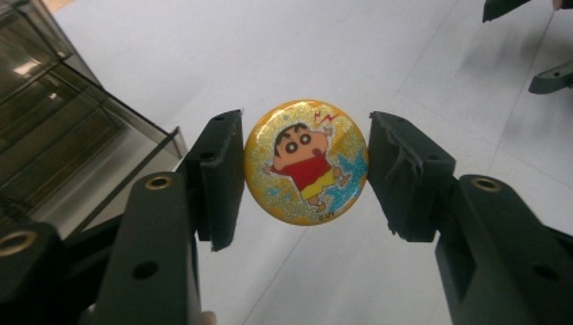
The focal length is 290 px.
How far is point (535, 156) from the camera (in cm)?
23.9
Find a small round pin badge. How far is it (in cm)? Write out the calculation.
Pixel: (304, 148)
Edges: (306, 100), (306, 225)
Span in the image = 225 - 100 = 125 px
Actual span ≈ 4.0 cm
Distance from the camera = focal length · actual span / span in the image = 290 · 4.0 / 125 = 9.3 cm
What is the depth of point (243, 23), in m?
0.28
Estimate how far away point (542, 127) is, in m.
0.25
